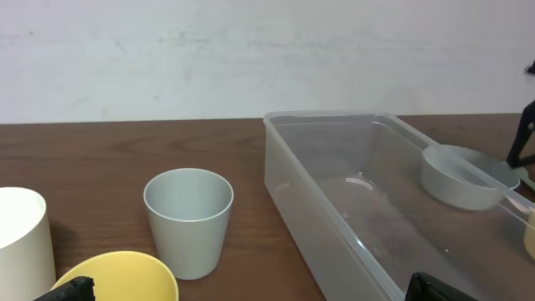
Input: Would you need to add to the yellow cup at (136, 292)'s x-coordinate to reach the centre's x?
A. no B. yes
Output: B
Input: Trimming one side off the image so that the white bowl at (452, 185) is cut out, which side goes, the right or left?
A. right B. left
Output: A
